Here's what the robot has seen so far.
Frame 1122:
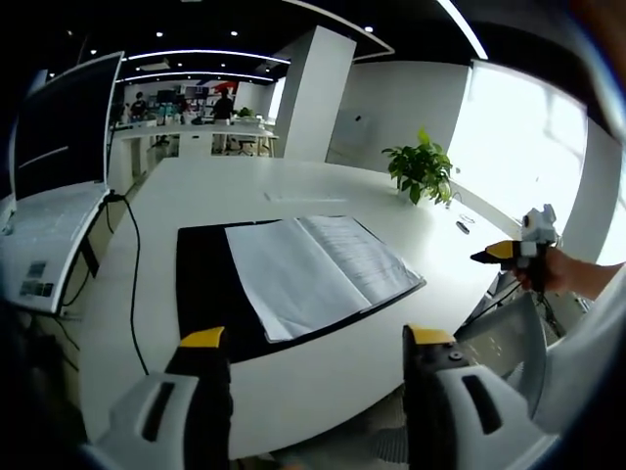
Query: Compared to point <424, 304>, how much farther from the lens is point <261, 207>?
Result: The gap is 19.7 cm.
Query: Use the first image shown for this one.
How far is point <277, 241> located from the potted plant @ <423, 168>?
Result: I get 77.8 cm.
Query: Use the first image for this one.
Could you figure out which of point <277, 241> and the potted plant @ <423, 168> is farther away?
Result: The farther one is the potted plant @ <423, 168>.
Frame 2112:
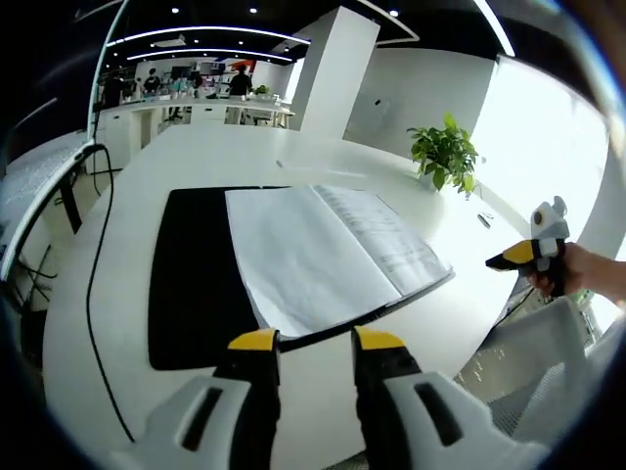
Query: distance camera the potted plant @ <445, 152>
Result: Roughly 71.0 cm from the viewpoint.
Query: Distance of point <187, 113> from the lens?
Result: 349.1 cm, roughly.
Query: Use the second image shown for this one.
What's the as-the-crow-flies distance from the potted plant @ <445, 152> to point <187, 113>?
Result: approx 516.3 cm
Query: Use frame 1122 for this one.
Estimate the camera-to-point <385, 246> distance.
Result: Around 51.8 cm.
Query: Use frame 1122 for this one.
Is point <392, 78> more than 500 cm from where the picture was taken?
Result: Nope.
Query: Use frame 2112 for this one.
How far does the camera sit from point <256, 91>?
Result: About 416.0 cm.
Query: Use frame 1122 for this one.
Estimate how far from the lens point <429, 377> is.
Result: 5.4 cm from the camera.
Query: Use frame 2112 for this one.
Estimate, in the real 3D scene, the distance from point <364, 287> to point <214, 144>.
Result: About 62.7 cm.
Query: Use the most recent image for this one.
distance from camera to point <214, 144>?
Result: It's 57.4 cm away.
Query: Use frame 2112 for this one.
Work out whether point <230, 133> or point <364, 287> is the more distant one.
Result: Point <230, 133> is more distant.
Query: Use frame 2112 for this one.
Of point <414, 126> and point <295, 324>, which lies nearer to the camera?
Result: That's point <295, 324>.
